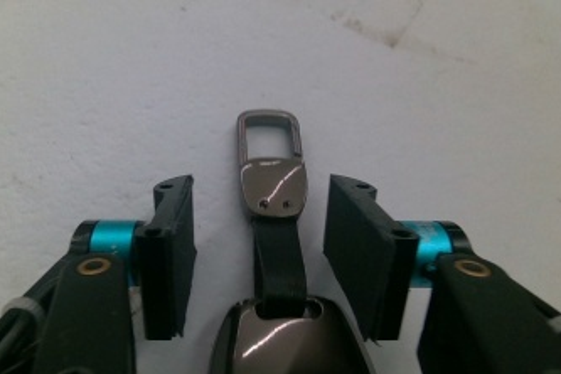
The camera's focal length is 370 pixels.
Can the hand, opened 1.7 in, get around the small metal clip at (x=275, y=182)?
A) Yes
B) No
A
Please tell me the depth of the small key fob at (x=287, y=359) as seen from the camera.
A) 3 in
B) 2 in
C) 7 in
A
